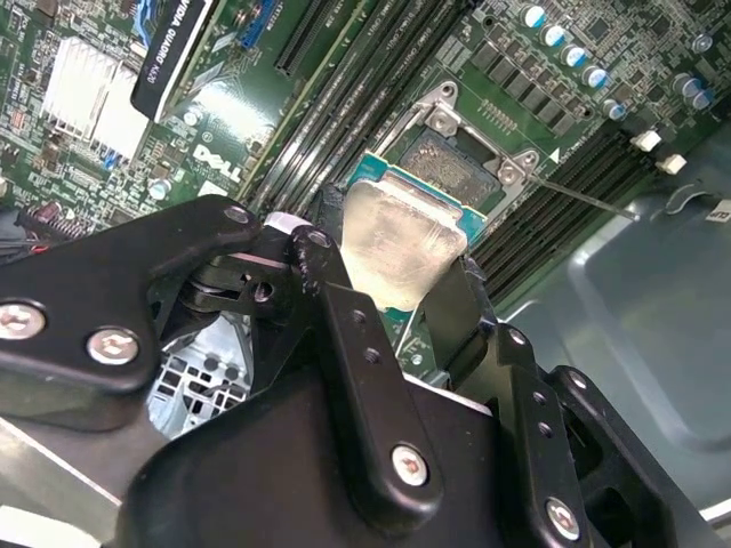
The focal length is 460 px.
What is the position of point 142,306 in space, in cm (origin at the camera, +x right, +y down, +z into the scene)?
(-3.4, 0.5, 6.9)

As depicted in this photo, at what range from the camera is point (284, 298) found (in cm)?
11.0

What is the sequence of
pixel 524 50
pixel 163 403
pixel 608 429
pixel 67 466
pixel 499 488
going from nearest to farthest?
pixel 67 466 < pixel 499 488 < pixel 608 429 < pixel 524 50 < pixel 163 403

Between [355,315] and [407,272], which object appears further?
[407,272]

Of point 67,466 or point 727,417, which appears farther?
point 727,417

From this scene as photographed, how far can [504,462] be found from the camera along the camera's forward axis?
0.262 feet

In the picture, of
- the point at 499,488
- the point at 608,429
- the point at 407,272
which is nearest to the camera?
the point at 499,488

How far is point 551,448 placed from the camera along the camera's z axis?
81 millimetres

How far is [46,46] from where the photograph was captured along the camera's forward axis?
203 mm

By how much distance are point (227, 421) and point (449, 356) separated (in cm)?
8.1

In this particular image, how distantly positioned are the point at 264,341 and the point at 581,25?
0.632ft

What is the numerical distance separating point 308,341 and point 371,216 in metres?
0.061

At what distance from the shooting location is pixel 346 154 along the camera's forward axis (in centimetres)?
22.9

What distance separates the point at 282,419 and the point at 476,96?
0.191m

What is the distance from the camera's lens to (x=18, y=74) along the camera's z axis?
210 millimetres

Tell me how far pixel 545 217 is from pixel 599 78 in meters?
0.073

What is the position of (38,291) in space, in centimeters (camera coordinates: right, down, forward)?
(-4.5, 0.3, 6.2)

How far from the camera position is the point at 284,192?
9.45 inches

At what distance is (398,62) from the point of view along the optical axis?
0.204 meters

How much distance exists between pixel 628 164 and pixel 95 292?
0.799 feet

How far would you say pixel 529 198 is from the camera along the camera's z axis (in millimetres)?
242

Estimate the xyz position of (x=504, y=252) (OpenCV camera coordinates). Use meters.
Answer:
(0.081, -0.011, 0.262)

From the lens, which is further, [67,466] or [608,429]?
[608,429]
